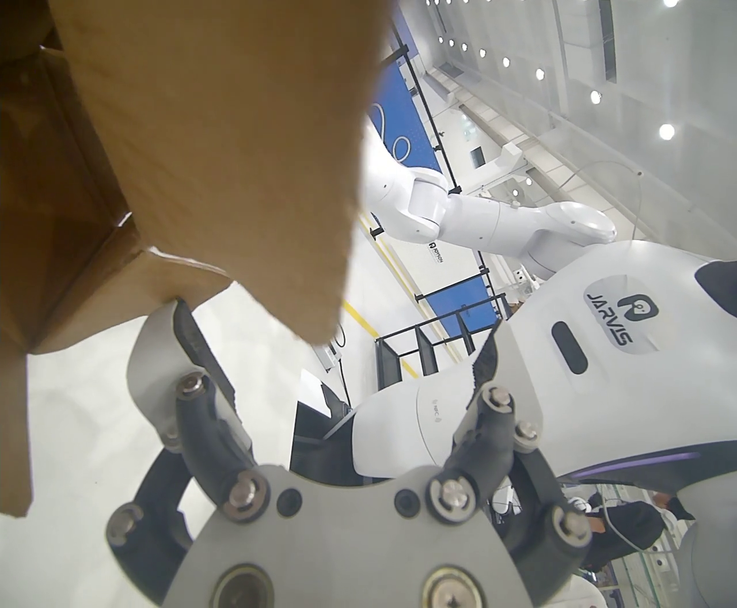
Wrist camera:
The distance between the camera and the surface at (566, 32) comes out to 3.20 m.
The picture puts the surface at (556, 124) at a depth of 4.19 m.
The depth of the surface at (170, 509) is 0.07 m.
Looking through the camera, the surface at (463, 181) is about 5.09 m away.
